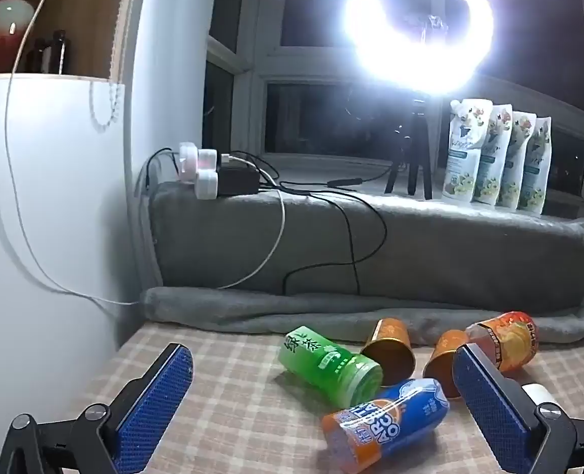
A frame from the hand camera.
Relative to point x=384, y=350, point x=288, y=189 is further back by 12 centimeters.
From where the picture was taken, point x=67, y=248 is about 35 centimeters away.
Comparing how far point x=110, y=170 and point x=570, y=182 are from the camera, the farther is point x=570, y=182.
